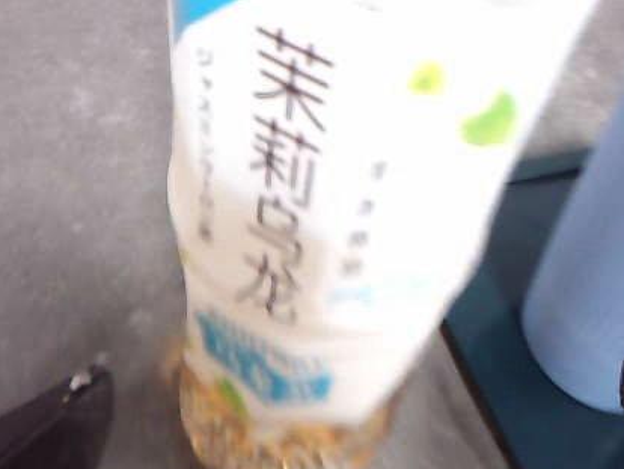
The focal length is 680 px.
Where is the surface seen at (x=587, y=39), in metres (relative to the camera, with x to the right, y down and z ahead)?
(0.152, -0.108, 0.367)

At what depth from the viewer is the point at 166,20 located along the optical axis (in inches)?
12.71

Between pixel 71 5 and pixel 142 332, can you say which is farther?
pixel 71 5

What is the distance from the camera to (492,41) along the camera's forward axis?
0.259 ft

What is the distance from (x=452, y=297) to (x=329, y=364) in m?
0.121

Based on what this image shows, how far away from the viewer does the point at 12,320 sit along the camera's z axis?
0.228m

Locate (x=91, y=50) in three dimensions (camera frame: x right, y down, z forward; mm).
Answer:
(-95, -80, 304)

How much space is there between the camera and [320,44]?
3.15 inches

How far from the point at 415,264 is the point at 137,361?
0.138m

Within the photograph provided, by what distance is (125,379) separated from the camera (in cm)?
22.1

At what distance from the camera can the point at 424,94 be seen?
0.271ft

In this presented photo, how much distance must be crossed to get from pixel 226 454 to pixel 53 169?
0.135m

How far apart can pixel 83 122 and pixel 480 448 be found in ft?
0.634

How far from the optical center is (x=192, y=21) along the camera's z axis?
0.297 ft

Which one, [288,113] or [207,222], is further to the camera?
[207,222]

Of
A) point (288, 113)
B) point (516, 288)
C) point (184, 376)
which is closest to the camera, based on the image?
point (288, 113)

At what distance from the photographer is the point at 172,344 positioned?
0.229m

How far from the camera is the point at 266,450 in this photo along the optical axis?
0.175m

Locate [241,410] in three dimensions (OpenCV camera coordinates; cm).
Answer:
(-1.6, 4.1, 16.3)

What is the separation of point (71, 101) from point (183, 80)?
0.203 metres

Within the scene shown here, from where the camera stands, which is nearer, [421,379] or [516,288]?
[421,379]

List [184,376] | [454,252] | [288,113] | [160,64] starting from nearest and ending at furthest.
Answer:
[288,113], [454,252], [184,376], [160,64]

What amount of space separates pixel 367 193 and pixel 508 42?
2.8 centimetres
